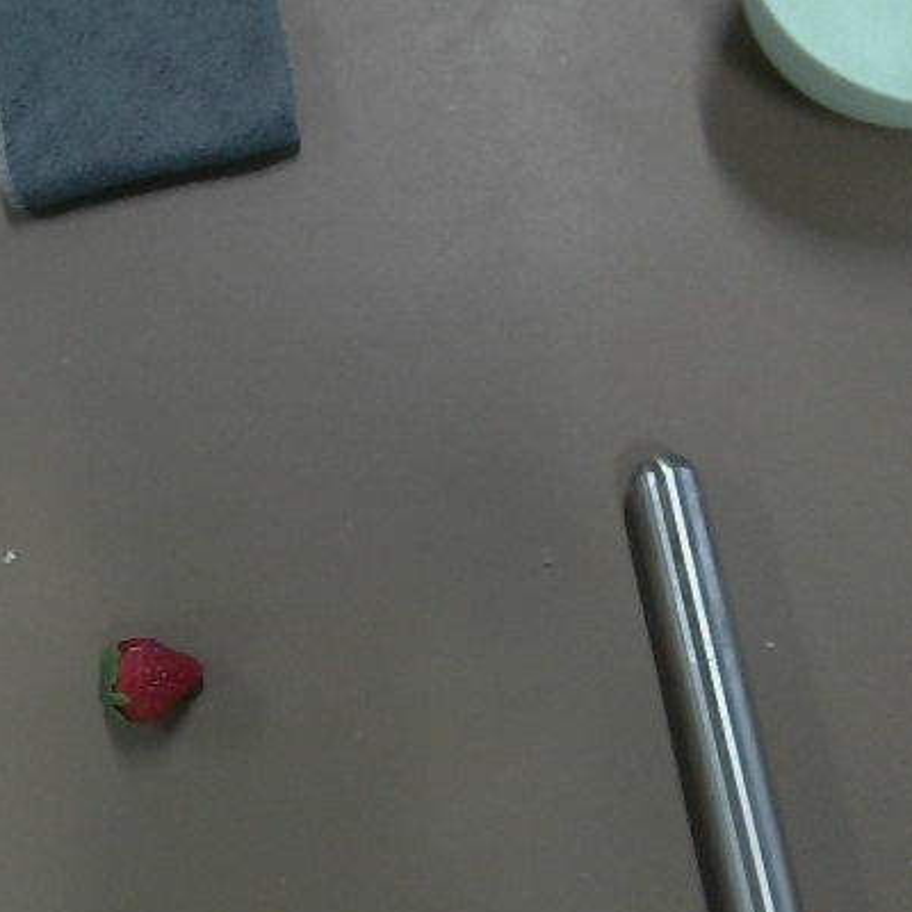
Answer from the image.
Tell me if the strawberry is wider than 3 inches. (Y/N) N.
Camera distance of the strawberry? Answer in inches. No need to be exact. 15 inches.
